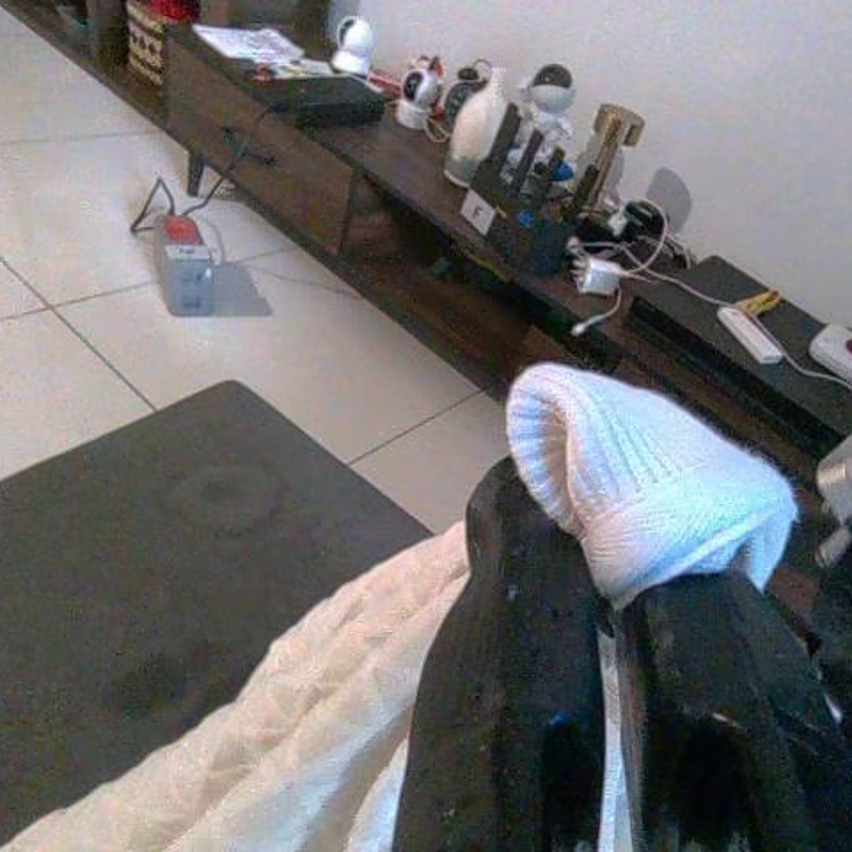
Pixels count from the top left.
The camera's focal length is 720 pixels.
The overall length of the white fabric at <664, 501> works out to 0.034 meters.
